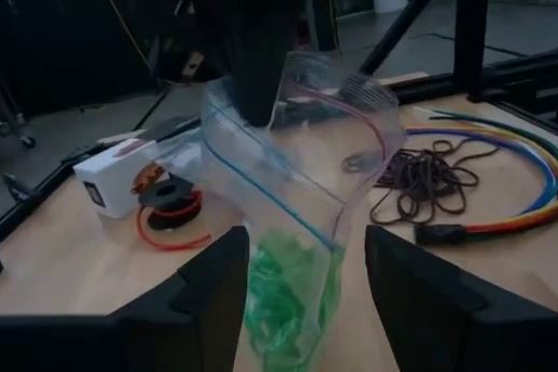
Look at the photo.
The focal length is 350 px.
Prompt: In photo terms, if a rope tied to the white box @ (106, 172) is pulled leftwards, does the white box @ (106, 172) move away from the centre or toward the centre?
Response: away from the centre

Prompt: To slide the white box @ (106, 172) to the horizontal centre of the photo, which way should it move, left or right?
Response: right

